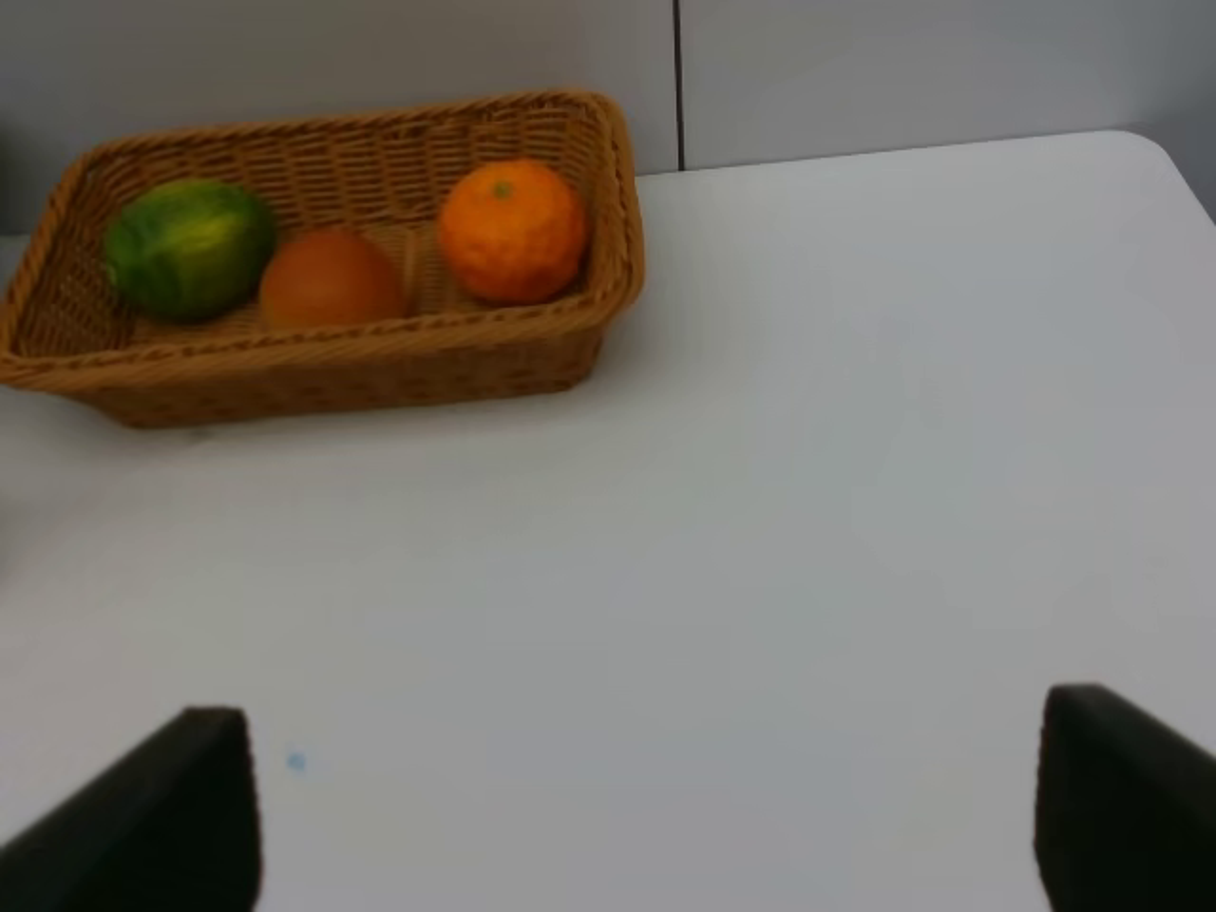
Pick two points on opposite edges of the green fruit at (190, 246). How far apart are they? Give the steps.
Real size ~ 7.2 cm
Edges: (190, 179), (190, 322)
Apparent size = 322 - 179 = 143 px
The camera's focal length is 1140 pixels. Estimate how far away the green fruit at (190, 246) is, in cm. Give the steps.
Depth = focal length * real size / apparent size = 1140 * 7.2 / 143 = 57.4 cm
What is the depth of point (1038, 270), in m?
0.613
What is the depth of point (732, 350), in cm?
58.7
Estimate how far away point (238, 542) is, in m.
0.520
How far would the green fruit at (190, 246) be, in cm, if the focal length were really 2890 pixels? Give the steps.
Depth = focal length * real size / apparent size = 2890 * 7.2 / 143 = 145.5 cm
